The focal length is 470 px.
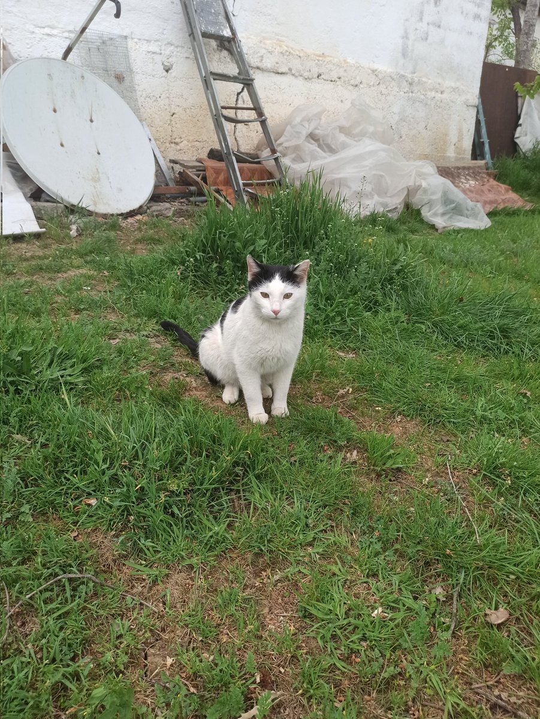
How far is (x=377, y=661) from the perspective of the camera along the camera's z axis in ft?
4.41

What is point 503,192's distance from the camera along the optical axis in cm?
750

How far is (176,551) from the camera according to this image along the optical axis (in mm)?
1587

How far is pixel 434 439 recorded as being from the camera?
2236mm

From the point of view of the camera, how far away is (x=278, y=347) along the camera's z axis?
2.09 meters

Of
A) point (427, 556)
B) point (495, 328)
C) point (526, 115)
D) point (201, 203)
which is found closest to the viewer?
point (427, 556)

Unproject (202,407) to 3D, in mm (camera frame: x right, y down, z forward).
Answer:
(-318, 226, 2221)

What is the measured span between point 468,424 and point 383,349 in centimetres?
73

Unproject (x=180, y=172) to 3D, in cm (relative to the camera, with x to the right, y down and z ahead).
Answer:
(-106, -221, 552)

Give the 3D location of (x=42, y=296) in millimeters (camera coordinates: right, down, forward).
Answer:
(-1474, -407, 3045)

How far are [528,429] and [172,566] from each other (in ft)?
5.79

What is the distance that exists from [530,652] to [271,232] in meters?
2.89

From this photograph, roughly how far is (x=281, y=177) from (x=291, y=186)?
5.52 ft

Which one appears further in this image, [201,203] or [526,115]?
[526,115]

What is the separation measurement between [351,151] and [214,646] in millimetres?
5493

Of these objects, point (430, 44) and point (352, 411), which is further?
point (430, 44)

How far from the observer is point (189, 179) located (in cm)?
534

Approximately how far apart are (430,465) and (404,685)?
943 mm

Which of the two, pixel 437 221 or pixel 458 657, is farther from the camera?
pixel 437 221

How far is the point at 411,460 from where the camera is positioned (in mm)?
2061

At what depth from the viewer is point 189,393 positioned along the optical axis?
2.43 m

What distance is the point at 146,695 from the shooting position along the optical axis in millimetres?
1251

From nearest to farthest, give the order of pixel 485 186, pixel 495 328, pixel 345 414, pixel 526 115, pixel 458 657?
pixel 458 657
pixel 345 414
pixel 495 328
pixel 485 186
pixel 526 115
